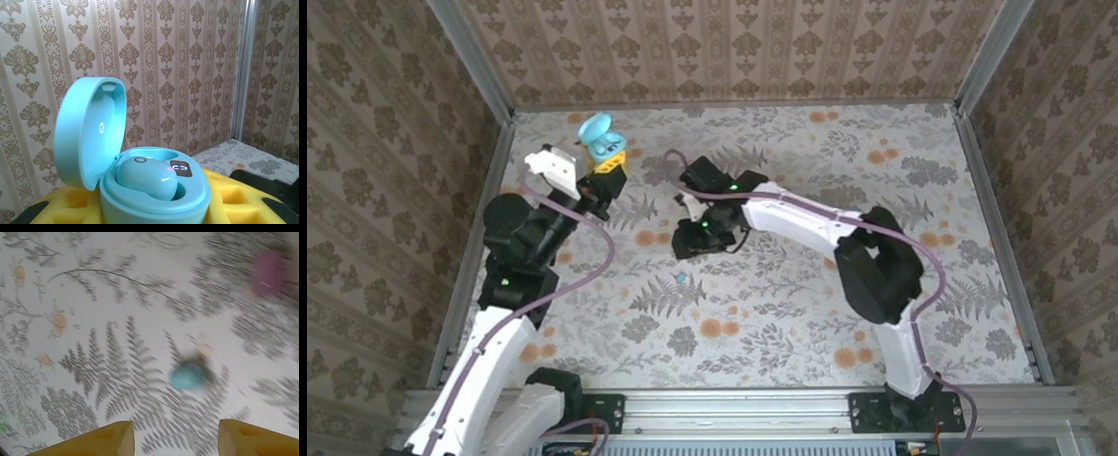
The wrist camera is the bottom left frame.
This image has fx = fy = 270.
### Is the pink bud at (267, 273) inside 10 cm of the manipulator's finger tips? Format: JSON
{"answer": true}

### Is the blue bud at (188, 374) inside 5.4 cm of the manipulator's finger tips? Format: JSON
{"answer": false}

